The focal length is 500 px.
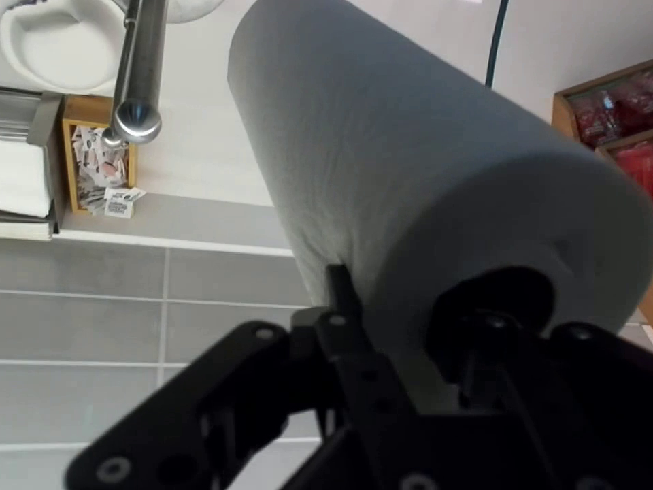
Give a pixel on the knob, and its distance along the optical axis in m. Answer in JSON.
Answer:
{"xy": [139, 121], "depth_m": 0.332}

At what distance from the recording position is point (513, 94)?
791mm

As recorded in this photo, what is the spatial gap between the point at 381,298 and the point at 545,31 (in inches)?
28.21

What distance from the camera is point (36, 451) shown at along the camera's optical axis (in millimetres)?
533

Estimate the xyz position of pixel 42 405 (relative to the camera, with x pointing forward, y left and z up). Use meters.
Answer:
(0.566, 0.335, -0.190)

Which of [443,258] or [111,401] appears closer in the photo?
[443,258]

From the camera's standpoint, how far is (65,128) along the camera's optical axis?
24.61 inches

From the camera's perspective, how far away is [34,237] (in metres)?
0.682

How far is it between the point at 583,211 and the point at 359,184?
0.193 feet

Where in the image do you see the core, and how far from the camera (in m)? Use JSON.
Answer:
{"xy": [507, 292], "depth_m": 0.143}

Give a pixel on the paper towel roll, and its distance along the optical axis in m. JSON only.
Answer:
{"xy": [397, 136], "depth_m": 0.144}

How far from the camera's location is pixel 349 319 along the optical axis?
0.128m

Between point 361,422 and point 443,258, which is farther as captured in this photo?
point 443,258

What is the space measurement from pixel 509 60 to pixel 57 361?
74.0 cm

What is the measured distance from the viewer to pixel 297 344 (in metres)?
0.124

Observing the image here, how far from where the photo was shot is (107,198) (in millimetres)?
711

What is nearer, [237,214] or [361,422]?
[361,422]

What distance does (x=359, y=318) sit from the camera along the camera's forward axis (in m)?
0.135

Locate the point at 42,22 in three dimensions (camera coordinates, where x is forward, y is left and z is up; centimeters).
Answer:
(55.4, 32.7, 25.6)

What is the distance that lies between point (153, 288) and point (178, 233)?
0.335ft
